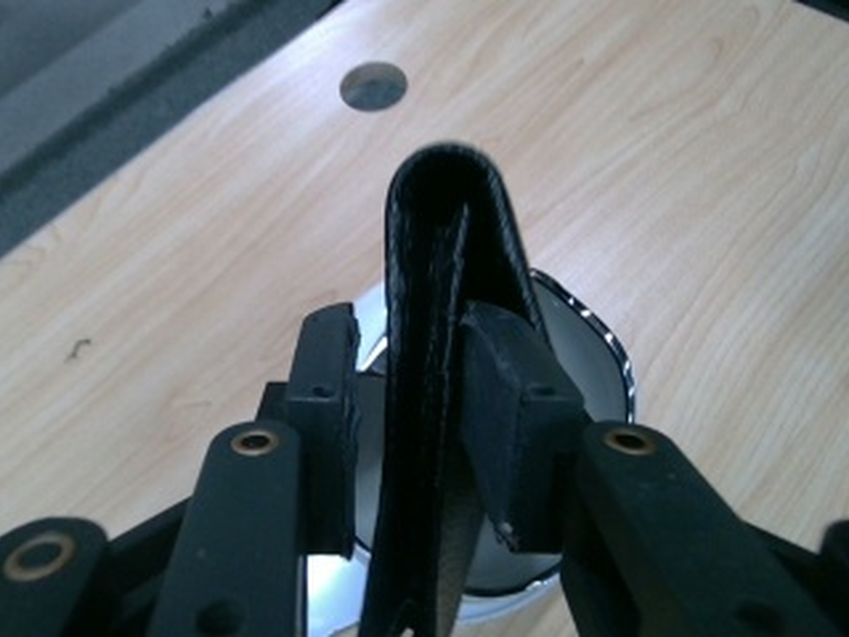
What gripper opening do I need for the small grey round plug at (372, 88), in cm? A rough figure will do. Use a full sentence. The breadth of the small grey round plug at (372, 88) is about 5 centimeters.
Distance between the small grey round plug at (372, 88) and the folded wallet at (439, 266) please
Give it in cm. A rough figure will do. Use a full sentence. The small grey round plug at (372, 88) and the folded wallet at (439, 266) sit about 36 centimeters from each other.
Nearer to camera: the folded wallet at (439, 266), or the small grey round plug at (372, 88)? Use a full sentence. Between the folded wallet at (439, 266) and the small grey round plug at (372, 88), the one that comes first in depth is the folded wallet.
